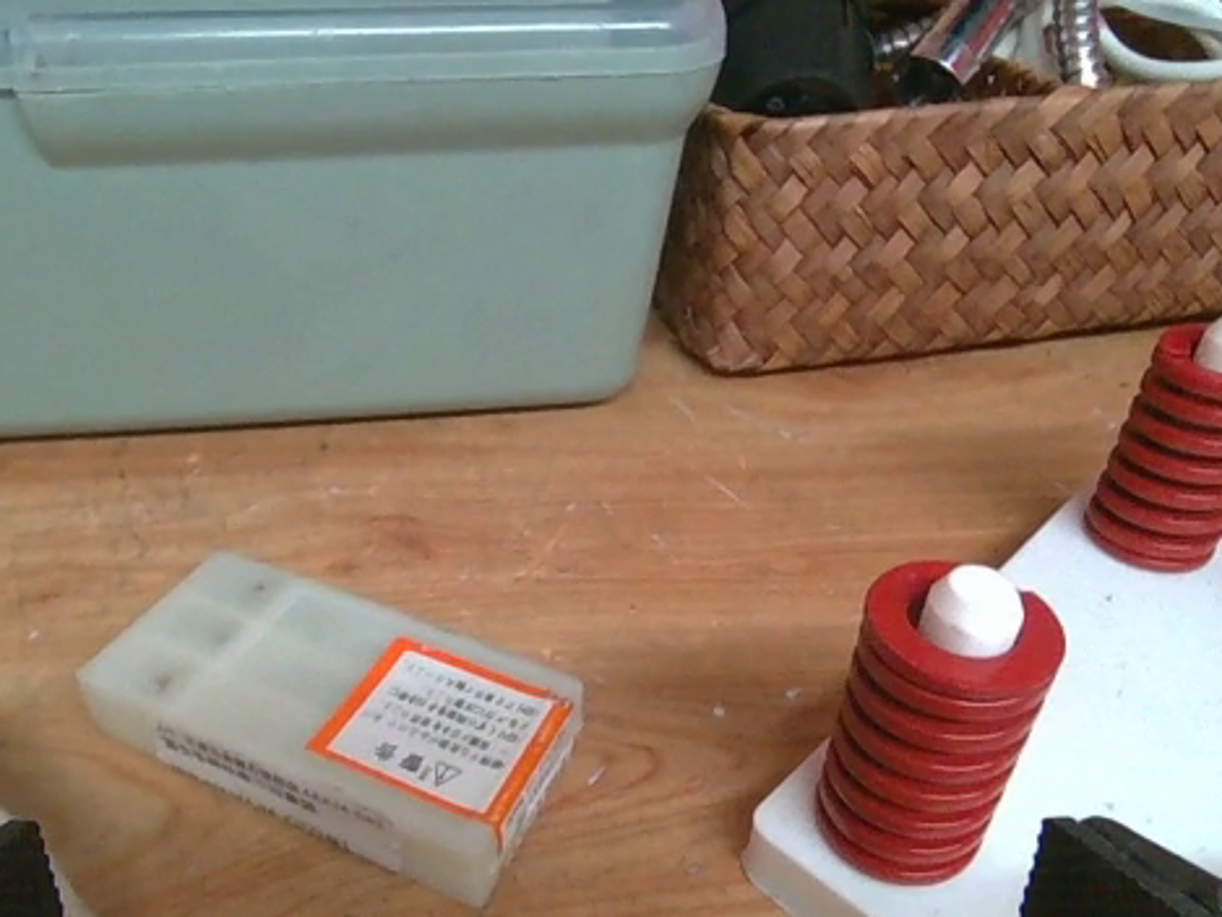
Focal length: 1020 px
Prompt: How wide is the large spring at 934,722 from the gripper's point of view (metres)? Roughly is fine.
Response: 0.03 metres.

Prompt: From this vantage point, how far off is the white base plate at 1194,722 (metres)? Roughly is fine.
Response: 0.21 metres.

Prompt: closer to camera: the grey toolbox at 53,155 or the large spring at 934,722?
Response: The large spring.

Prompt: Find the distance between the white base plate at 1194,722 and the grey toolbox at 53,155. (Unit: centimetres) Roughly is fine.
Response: 28 centimetres.

